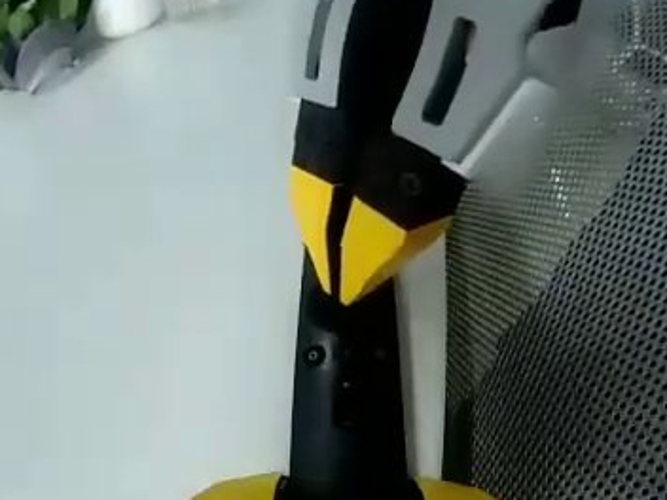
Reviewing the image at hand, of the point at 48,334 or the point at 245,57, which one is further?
the point at 245,57

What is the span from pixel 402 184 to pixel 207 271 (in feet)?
0.382

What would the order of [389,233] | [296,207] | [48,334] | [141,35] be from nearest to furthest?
[389,233]
[296,207]
[48,334]
[141,35]

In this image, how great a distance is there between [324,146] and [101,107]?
32.2 centimetres

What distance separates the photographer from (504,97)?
7.4 centimetres

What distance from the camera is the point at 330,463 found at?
106mm

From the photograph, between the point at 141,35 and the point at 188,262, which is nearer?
the point at 188,262

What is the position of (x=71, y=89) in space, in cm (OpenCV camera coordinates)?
(-31.4, -19.5, 37.6)

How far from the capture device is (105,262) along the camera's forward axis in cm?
19.6

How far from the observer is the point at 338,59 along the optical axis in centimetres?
10.6

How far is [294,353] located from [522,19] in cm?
14.0

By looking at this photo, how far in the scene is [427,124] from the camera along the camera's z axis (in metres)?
0.091

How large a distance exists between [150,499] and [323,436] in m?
0.076

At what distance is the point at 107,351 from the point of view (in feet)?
0.528

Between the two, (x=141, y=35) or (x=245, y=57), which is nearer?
(x=245, y=57)

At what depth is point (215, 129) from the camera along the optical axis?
272mm

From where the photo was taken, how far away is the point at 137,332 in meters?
0.167

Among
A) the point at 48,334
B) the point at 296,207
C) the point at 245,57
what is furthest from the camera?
the point at 245,57

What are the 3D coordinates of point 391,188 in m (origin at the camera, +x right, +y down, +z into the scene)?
(0.016, -0.017, 0.112)

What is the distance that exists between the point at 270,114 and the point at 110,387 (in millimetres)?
212

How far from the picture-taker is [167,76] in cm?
34.9

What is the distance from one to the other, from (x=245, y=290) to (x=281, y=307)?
0.066 ft

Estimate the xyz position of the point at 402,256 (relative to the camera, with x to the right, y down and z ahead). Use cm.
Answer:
(2.2, 0.2, 12.9)
